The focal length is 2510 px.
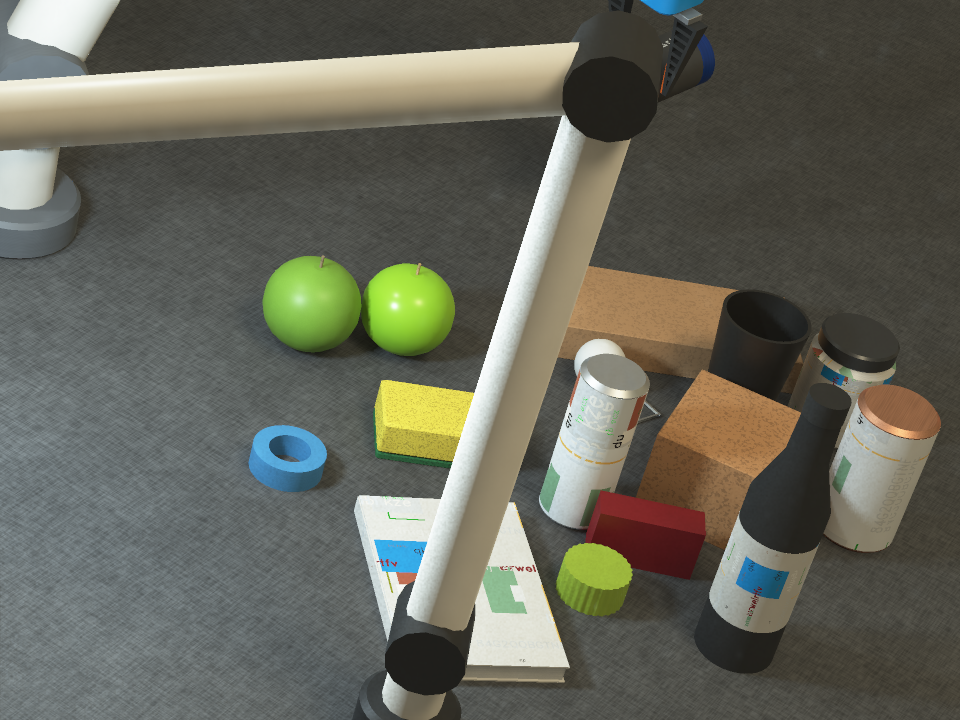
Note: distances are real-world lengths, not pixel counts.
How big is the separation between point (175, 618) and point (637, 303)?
0.57 meters

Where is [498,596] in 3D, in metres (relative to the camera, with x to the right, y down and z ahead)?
(0.013, 0.169, 1.796)

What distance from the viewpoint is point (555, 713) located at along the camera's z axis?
1.73 m

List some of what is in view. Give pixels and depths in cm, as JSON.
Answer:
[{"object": "cup", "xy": [758, 341], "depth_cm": 197.3}, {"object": "block", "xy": [648, 533], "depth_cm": 186.4}]

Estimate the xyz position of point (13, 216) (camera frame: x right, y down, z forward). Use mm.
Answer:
(-373, -115, 2006)

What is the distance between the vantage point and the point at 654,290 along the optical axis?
7.034 feet

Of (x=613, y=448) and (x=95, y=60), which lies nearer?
(x=613, y=448)

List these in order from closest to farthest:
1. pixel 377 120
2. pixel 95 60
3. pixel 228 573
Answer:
pixel 377 120, pixel 228 573, pixel 95 60

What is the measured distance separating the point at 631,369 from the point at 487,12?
80.6 cm

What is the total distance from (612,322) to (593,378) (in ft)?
0.85

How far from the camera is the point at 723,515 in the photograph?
1912 mm

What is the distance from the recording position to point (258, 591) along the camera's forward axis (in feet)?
5.79

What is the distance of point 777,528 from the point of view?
5.703ft

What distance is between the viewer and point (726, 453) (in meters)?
1.90

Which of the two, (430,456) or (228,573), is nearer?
(228,573)

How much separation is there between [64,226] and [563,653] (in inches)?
22.39

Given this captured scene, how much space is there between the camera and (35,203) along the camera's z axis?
2021mm

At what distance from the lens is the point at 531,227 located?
1439 mm
